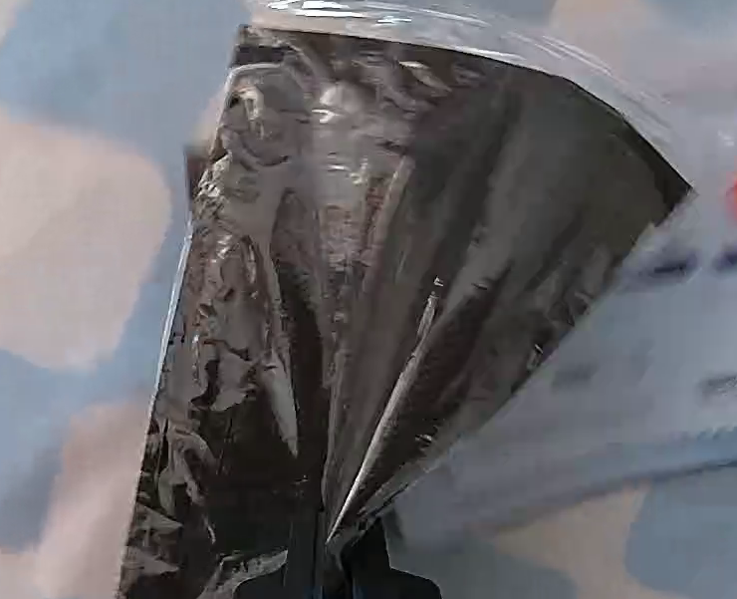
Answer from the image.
- the spot at pixel (528, 5) depth (from camera): 0.130 m
- camera depth of the spot at pixel (290, 509): 0.098 m
- est. distance the spot at pixel (254, 592) to the spot at pixel (294, 491): 0.019 m
- 3D dist the spot at pixel (290, 509) to the spot at pixel (351, 493): 0.011 m
- the spot at pixel (351, 493) z-depth: 0.095 m
